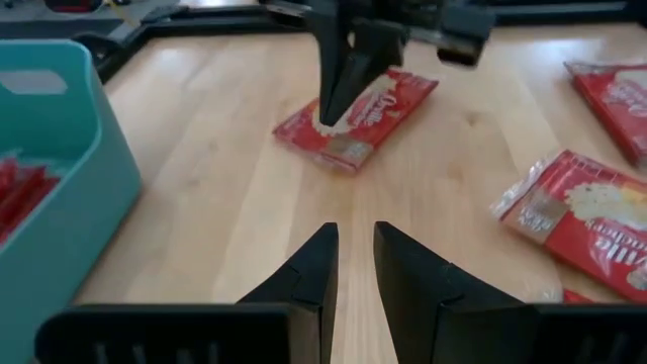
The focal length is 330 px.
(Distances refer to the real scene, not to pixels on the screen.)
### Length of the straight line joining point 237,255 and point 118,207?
4.2 inches

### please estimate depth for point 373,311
8.4 inches

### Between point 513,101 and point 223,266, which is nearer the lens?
Point 223,266

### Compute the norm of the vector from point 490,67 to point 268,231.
13.3 inches

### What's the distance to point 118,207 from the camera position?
10.4 inches

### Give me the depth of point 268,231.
10.3 inches

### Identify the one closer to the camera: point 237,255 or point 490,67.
Point 237,255

